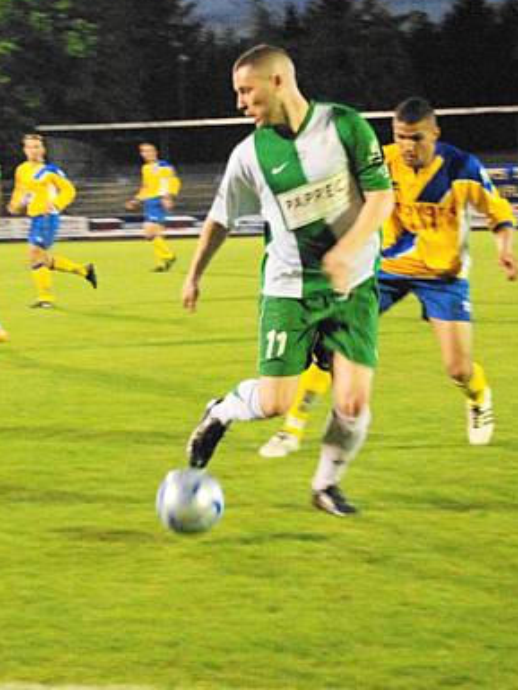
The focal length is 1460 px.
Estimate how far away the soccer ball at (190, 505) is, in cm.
628.5
